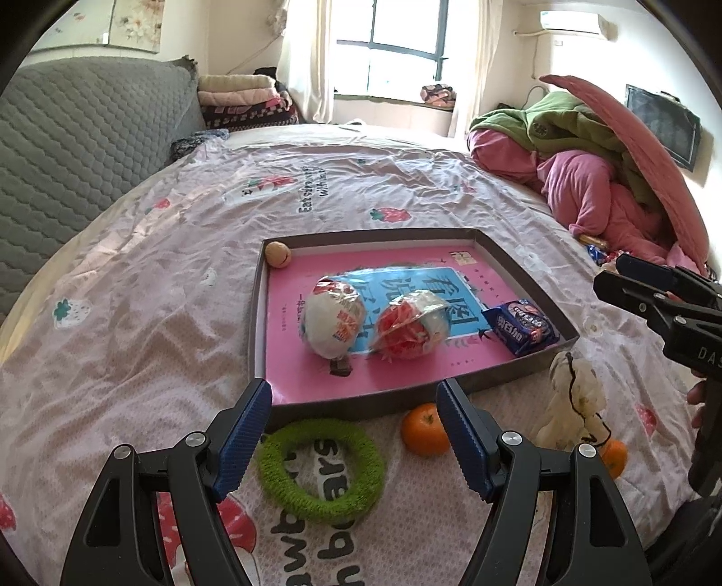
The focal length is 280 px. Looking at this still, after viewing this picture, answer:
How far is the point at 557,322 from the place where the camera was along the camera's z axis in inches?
9.56

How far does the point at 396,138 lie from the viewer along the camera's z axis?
110.3 cm

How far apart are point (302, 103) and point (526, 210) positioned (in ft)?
7.412

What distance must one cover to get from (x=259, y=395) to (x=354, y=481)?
0.293 feet

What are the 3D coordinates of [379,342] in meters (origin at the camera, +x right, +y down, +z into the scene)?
(0.017, 0.026, 0.211)

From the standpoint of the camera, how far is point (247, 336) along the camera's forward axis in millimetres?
242

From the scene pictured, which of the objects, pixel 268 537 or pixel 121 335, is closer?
pixel 268 537

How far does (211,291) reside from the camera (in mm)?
275

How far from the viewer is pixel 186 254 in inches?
12.72

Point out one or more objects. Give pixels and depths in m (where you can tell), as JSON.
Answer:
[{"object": "blue cookie pack", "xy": [524, 327], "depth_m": 0.222}, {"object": "shallow dark box", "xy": [513, 275], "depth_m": 0.312}, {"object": "small tan ball", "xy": [277, 256], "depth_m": 0.306}, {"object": "green fuzzy ring", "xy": [319, 469]}, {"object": "cream drawstring pouch", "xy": [573, 405], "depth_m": 0.133}]

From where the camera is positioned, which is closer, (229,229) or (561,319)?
(561,319)

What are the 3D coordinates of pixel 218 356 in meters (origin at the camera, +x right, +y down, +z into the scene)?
(-0.123, 0.042, 0.224)

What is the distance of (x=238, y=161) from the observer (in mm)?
663

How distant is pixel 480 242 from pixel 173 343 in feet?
1.328

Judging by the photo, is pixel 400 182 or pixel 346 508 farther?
pixel 400 182

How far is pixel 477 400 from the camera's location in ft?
0.662

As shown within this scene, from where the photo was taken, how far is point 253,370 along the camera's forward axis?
192 mm

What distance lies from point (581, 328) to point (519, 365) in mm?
181
